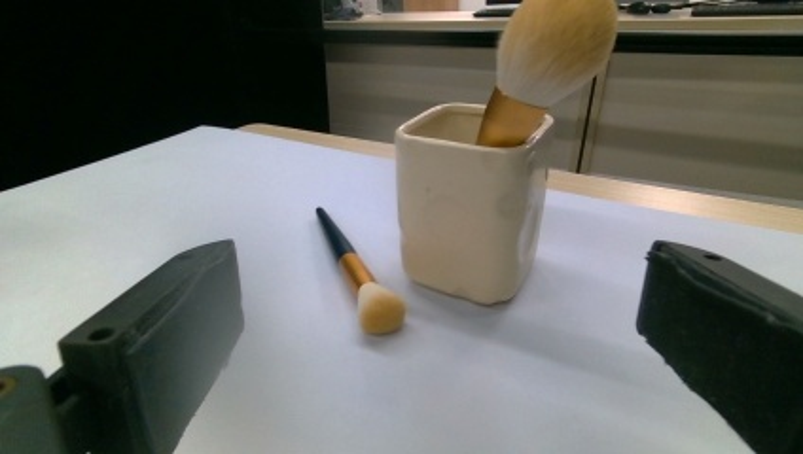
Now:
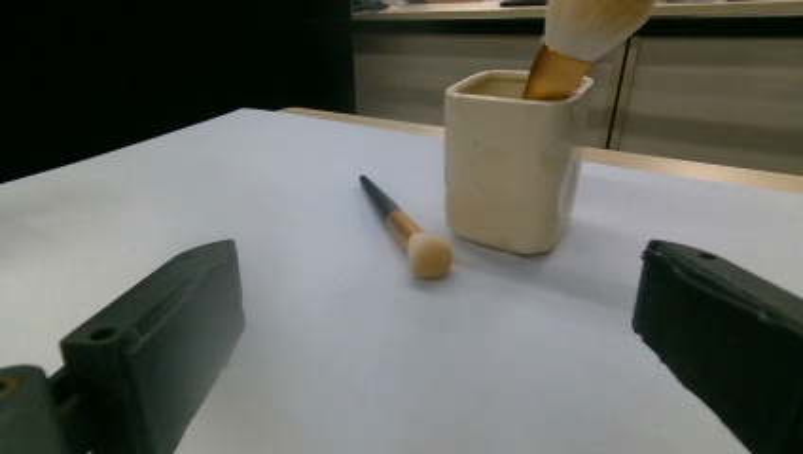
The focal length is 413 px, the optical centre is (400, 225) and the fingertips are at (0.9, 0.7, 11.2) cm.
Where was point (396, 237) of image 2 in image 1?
[348, 284]
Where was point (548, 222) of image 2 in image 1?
[508, 271]
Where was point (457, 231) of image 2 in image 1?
[413, 277]
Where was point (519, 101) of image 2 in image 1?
[472, 146]
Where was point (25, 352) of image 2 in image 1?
out of view
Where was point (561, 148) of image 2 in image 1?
[518, 198]
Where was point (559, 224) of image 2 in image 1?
[520, 271]
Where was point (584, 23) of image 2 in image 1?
[536, 70]
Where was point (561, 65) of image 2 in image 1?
[515, 110]
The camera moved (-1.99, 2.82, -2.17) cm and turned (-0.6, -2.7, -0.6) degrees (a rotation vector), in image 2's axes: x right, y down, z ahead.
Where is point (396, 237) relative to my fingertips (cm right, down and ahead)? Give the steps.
Same point in image 1: (348, 284)
Lens distortion: small
Corrected for the turn = (348, 284) rotated by (0.6, 2.7, 0.6) degrees = (367, 279)
Shift in y = 279 - 237 = 42 px
Pixels from centre = 279 - 225 = 54 px
Depth = (focal length * move down - pixels from centre * move ahead) / shift = (413 * 2.82 - 54 * (-2.17)) / 42 = (1164.66 - (-117.18)) / 42 = 1281.84 / 42 = 30.5 cm
Right of the camera = (x - centre x) * depth / focal length = (396 - 400) * 30.5 / 413 = -0.3 cm
Down from the camera = (y - centre y) * depth / focal length = (237 - 225) * 30.5 / 413 = 0.9 cm
From the fingertips = (right, down, depth) - fingertips = (-0.3, 0.9, 30.5) - (0.9, 0.7, 11.2) = (-1.2, 0.2, 19.3) cm
Between the fingers? no
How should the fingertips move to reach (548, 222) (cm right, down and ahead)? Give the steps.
Same point in image 1: (508, 271)
Lens distortion: small
Corrected for the turn = (508, 271) rotated by (0.6, 2.7, 0.6) degrees = (528, 268)
Shift in y = 268 - 222 = 46 px
Pixels from centre = 268 - 225 = 43 px
Depth = (focal length * move down - pixels from centre * move ahead) / shift = (413 * 2.82 - 43 * (-2.17)) / 46 = (1164.66 - (-93.31)) / 46 = 1257.97 / 46 = 27.3 cm
Right of the camera = (x - centre x) * depth / focal length = (548 - 400) * 27.3 / 413 = 9.8 cm
Down from the camera = (y - centre y) * depth / focal length = (222 - 225) * 27.3 / 413 = -0.2 cm
From the fingertips = (right, down, depth) - fingertips = (9.8, -0.2, 27.3) - (0.9, 0.7, 11.2) = (8.9, -0.9, 16.1) cm
Between the fingers? no
